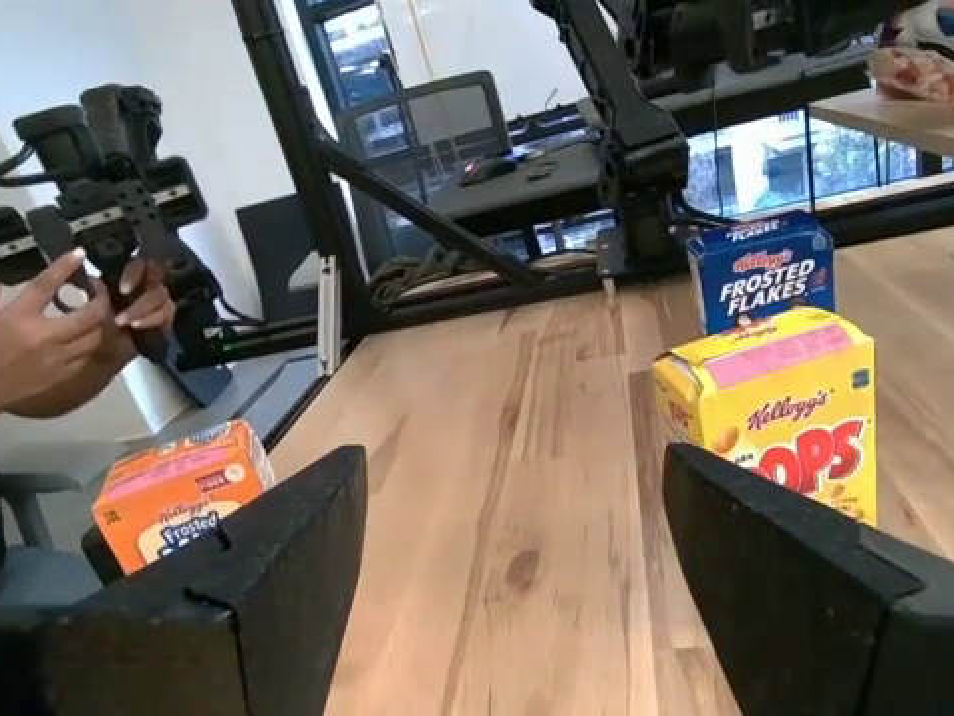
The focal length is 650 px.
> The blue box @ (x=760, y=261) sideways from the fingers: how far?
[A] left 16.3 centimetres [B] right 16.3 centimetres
B
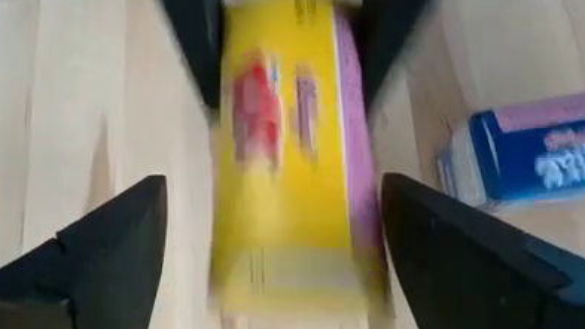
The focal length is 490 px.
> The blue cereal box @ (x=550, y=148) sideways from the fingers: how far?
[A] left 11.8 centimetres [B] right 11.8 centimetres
B
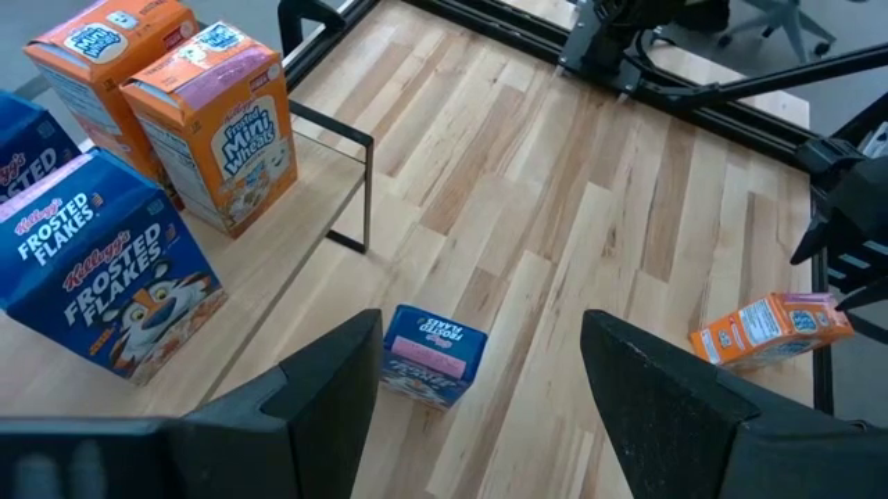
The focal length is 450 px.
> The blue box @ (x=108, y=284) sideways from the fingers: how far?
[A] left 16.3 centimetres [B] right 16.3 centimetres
A
